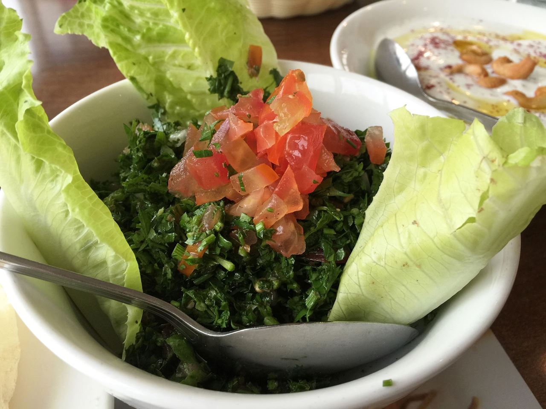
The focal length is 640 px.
Work out how far the chopped tomato at <253, 179> is from the camera's viewpoint. I need it in inches. -> Around 7.8 inches.
Distance of the metal spoon at <410, 82> relative to the chopped tomato at <253, 179>, in inches? -> Around 6.0 inches.
Estimate the camera's range to the cashew nut at <468, 70>. I need it in inches. -> Around 13.4 inches.
Who is nearer to the camera, the spoon handle at <463, 112> or the spot at pixel <428, 278>? -> The spot at pixel <428, 278>.
Can you tell if the spot at pixel <500, 280> is closer to the camera than the spot at pixel <477, 61>? -> Yes.
How far is the metal spoon at <410, 82> from me, looking through this camera, in inches? -> Around 12.6 inches.
